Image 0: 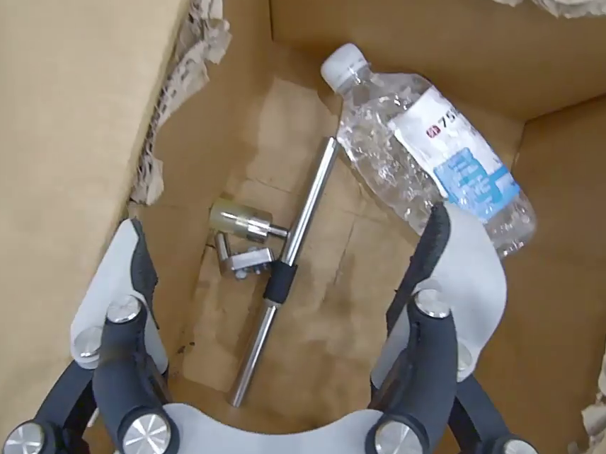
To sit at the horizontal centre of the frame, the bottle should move left.
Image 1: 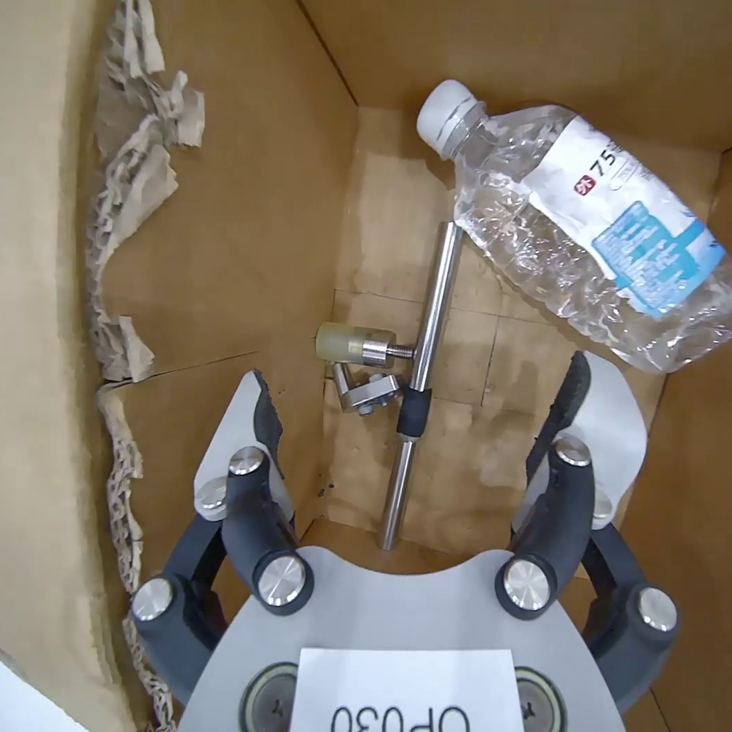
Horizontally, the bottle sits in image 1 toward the right.
